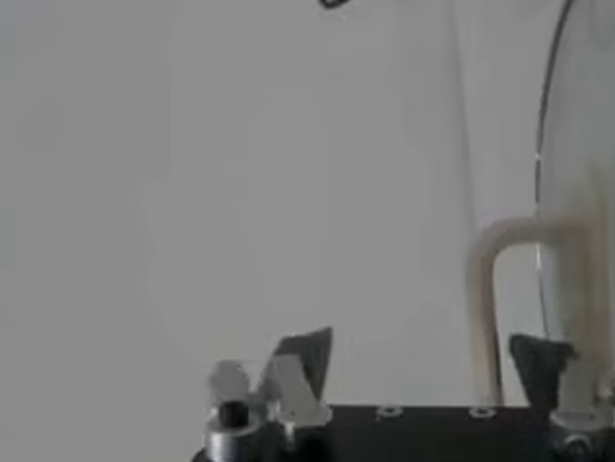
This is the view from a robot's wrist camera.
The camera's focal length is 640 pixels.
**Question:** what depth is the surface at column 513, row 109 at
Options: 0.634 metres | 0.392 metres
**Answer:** 0.392 metres

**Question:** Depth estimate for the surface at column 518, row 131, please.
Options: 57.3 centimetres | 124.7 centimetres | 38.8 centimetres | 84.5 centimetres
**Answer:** 38.8 centimetres

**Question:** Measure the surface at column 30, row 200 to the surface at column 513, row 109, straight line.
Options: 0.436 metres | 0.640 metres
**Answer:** 0.436 metres

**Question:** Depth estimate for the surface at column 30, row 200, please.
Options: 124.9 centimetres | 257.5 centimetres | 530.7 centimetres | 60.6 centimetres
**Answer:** 60.6 centimetres

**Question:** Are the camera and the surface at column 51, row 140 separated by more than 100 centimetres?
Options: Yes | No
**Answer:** No

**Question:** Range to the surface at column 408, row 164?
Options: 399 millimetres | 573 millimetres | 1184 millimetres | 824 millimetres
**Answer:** 573 millimetres

